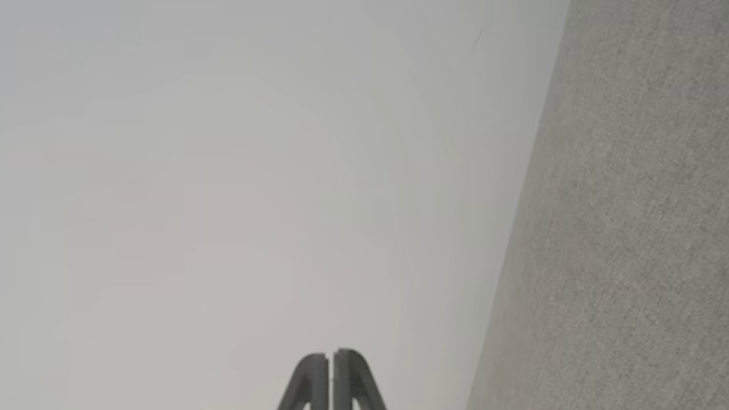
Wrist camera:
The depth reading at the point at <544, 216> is 34 centimetres.
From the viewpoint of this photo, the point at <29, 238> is 52 centimetres away.
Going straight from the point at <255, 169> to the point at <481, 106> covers 23 centimetres.
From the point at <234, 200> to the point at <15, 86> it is 23 centimetres.
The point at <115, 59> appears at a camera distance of 49 centimetres.
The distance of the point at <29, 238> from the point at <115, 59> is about 21 centimetres.
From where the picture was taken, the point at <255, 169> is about 53 centimetres away.
